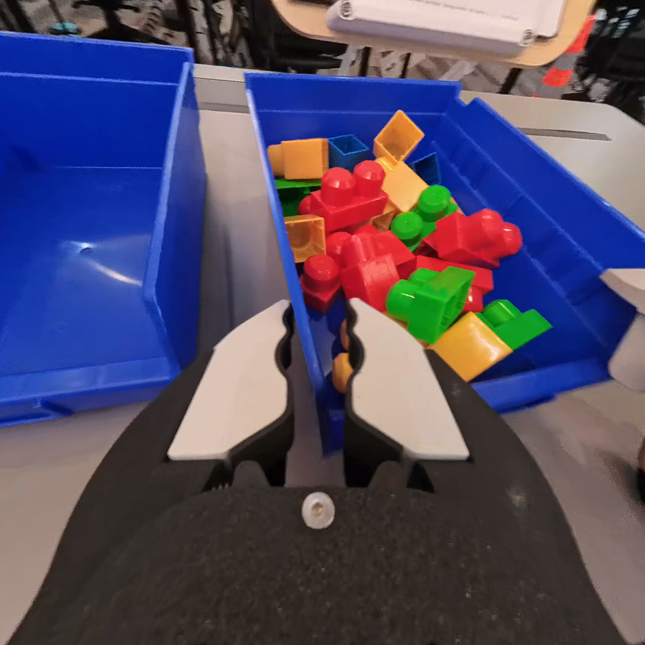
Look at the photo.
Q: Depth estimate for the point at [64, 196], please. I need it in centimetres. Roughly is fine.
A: 27 cm
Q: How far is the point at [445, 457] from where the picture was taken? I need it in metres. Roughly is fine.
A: 0.06 m
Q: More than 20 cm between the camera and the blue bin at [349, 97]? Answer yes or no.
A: Yes
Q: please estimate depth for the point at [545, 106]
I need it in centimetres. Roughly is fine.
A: 56 cm
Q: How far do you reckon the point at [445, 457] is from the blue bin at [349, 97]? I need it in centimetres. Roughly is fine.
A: 31 cm
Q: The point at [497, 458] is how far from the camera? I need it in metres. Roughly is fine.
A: 0.06 m
